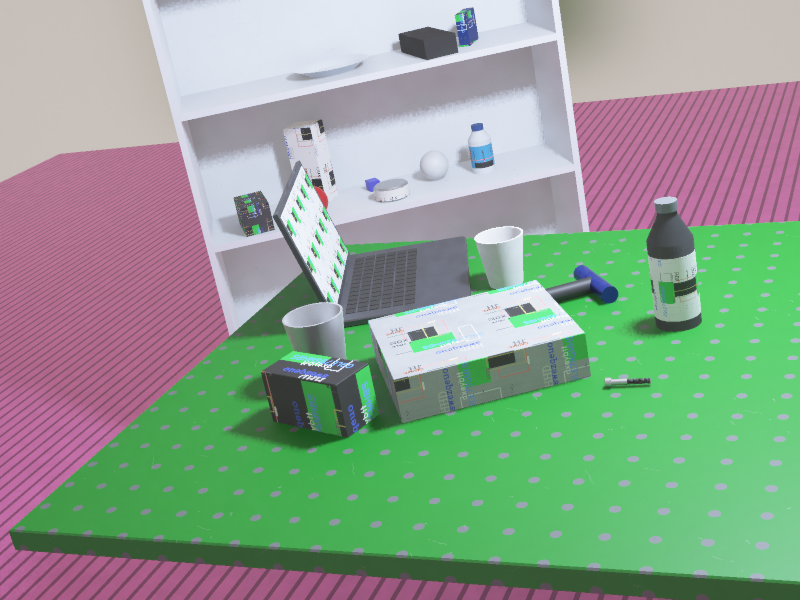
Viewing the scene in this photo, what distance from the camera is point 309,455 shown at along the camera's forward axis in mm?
1430

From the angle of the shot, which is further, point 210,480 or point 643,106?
point 643,106

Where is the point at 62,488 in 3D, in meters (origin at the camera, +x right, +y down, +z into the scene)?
(-0.428, 0.239, 1.471)

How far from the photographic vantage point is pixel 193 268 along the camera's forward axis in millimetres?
4742

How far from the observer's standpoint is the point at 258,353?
5.801 ft

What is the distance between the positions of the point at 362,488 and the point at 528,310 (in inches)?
14.91

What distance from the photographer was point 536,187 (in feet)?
9.991

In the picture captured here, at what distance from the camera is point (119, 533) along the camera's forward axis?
133.8 centimetres

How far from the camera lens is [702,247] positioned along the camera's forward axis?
6.018 feet

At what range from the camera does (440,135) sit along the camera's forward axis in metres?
2.958

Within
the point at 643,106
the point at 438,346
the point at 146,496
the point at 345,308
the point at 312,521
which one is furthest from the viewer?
the point at 643,106

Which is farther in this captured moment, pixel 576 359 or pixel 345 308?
pixel 345 308

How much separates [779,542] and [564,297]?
0.681 m

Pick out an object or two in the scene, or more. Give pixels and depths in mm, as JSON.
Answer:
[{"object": "laptop", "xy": [366, 272], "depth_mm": 1982}, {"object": "bottle", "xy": [673, 269], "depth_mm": 1530}]

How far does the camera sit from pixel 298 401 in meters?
1.486

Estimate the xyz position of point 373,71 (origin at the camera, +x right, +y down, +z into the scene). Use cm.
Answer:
(-6.0, -52.1, 264.3)

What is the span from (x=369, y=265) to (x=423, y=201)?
76.0 centimetres

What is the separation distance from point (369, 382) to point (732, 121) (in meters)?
4.223
